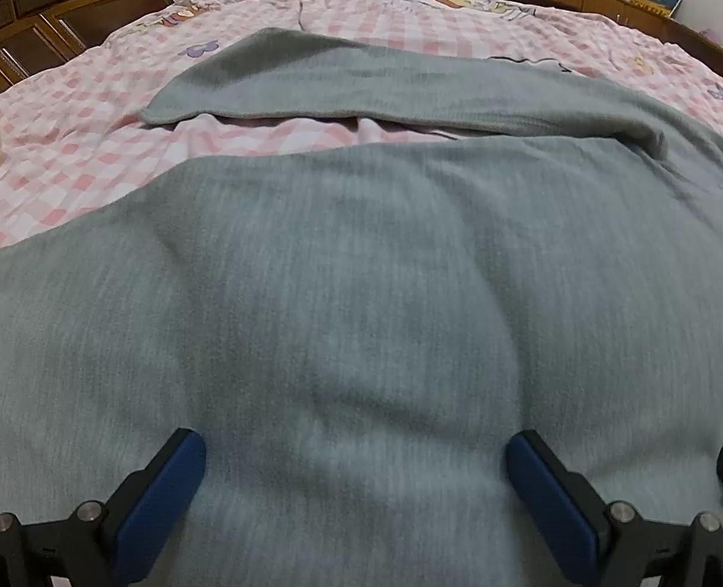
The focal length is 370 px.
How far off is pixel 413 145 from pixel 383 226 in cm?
4.2

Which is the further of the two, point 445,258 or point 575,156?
point 575,156

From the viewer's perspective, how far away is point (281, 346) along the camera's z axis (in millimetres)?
91

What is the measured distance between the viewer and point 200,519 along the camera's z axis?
0.07 m

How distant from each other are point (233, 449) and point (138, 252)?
0.08 meters

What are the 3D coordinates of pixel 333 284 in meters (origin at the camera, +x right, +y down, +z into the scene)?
(-0.008, -0.003, 0.101)

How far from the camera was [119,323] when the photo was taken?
0.330 feet

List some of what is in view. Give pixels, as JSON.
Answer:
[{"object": "dark wooden wardrobe", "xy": [16, 26]}]

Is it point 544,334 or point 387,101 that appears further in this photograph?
point 387,101

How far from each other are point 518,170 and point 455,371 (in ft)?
0.27

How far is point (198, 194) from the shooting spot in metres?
0.11

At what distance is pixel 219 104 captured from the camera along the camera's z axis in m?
0.26

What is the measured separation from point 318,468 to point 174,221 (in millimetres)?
93

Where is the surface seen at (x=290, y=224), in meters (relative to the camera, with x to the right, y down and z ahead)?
(-0.022, -0.021, 0.110)

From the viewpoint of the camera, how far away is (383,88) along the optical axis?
0.25 metres

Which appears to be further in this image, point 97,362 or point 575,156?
point 575,156

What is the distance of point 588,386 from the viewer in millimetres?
88

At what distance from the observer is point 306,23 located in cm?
35.6
